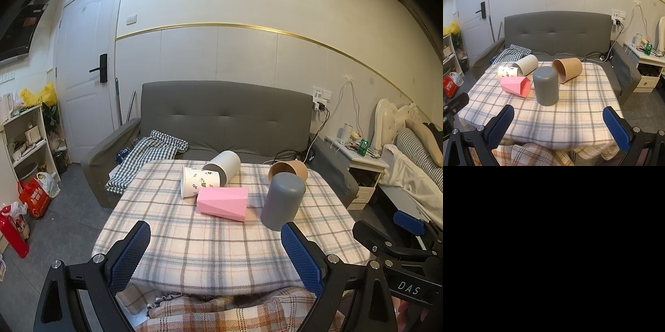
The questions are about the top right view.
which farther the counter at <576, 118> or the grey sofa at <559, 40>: The grey sofa.
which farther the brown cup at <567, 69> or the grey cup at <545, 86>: The brown cup.
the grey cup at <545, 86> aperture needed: 6.5 cm.
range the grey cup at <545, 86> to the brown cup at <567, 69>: 11.4 cm.
